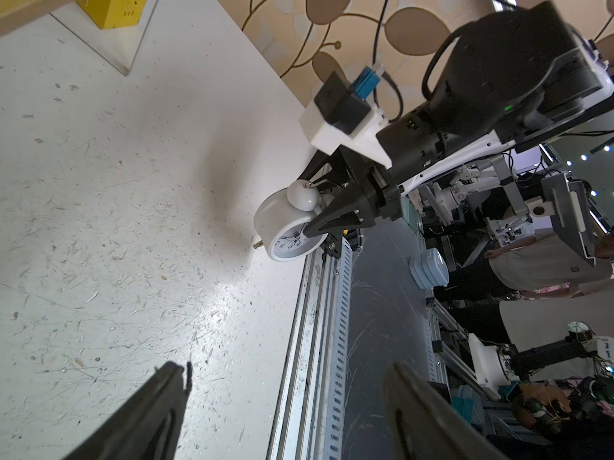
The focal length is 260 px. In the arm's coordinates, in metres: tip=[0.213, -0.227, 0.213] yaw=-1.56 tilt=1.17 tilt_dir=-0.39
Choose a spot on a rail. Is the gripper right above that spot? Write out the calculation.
Rail: at (321, 318)
Going straight down, the gripper lands at: (131, 387)
Gap right in the image ≈ 0.264 m
Gap up in the image ≈ 0.096 m
Image right, in the arm's axes = (cos(yaw), sin(yaw)) = (cos(-1.56), sin(-1.56)) = (0.011, -1.000)
Image up, in the arm's axes = (-sin(yaw), cos(yaw)) = (1.000, 0.011)
Move = gap right × image right + gap up × image up = 0.264 × (0.011, -1.000) + 0.096 × (1.000, 0.011) = (0.099, -0.263) m
Goal = tip + move = (0.213, -0.227) + (0.099, -0.263) = (0.312, -0.490) m
Distance to move = √(0.099² + (-0.263)²) = 0.281 m
Lined up (within 0.02 m)? 0.281 ≥ 0.02, so no
